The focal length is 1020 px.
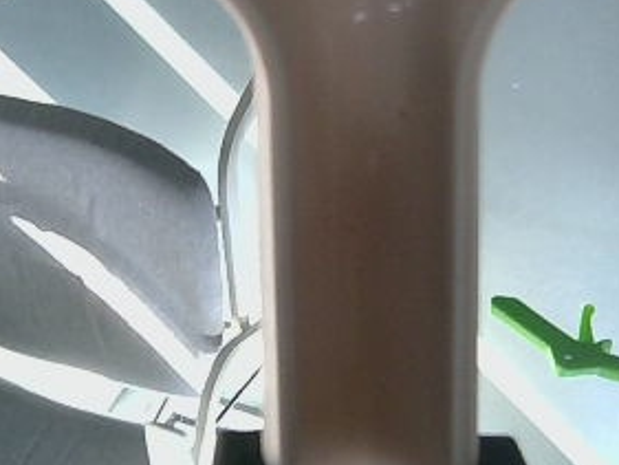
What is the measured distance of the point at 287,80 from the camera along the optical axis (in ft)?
0.446

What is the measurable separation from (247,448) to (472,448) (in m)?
0.032

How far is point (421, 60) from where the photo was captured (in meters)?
0.135

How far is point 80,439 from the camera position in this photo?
127.6 cm

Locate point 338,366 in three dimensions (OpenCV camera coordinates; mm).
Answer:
(4, 18, 137)

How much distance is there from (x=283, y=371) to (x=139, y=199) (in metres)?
0.981

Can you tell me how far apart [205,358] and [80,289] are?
171mm

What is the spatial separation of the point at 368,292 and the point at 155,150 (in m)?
0.984

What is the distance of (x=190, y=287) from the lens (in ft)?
3.779

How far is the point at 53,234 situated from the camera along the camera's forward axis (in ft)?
3.847

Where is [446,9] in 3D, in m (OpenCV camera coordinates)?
(0.018, -0.029, 0.135)

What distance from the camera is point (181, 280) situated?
1.148 m

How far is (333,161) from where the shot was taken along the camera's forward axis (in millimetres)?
136

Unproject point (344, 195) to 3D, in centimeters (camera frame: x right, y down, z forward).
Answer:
(0.5, -0.5, 13.6)

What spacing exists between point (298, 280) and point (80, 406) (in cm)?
126.4

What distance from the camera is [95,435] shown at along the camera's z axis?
1.279 m

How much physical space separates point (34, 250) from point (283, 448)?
1110 mm

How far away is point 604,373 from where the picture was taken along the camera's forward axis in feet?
3.217
